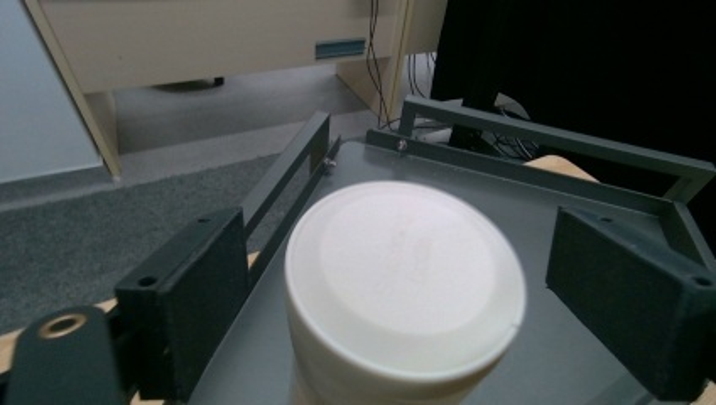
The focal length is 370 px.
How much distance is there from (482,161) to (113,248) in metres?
1.26

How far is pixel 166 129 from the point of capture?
168.2 cm

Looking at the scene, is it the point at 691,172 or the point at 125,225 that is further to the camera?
the point at 125,225

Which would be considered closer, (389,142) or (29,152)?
(389,142)

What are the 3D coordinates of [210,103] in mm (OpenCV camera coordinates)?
(-752, -507, 1875)

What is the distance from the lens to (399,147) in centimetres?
35.2

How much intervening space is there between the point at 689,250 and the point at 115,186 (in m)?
1.63

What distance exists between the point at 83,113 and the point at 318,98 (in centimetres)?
108.8

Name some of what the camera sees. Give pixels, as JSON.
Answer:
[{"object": "lid", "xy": [406, 287]}]

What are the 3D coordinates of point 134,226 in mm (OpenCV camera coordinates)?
(-774, 87, 1267)

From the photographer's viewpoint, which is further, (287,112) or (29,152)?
(287,112)

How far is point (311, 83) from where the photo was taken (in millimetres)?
2143

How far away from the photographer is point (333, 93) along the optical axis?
2079mm

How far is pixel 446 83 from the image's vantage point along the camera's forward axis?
154.6cm

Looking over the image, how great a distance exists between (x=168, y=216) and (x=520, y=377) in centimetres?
134.9

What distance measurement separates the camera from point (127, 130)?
1.65 m

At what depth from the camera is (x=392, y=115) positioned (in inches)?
70.60

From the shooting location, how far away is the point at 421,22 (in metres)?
1.53
